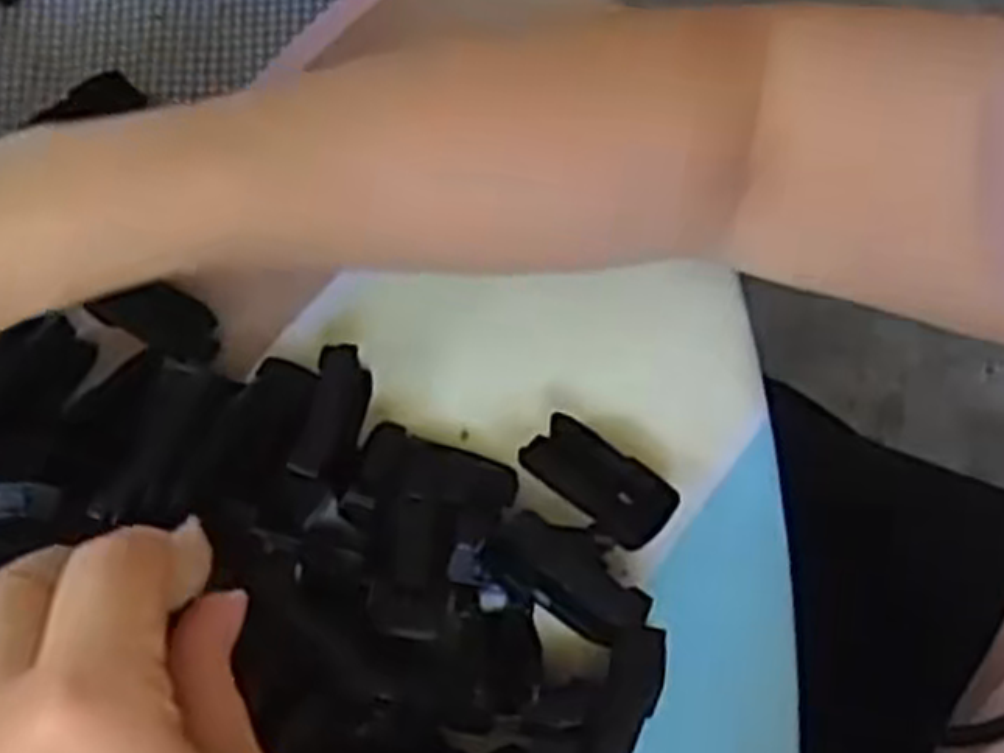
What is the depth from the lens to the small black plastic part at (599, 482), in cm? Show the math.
Opposite edges: (542, 433), (659, 533)
Physical span parallel to the image plane ≈ 4.5 cm
Span in pixels = √((659 - 542)² + (533 - 433)²) = 154 px
Focal length ≈ 1230 px
Distance from the camera = focal length × physical span / span in pixels = 1230 × 4.5 / 154 = 35.9 cm
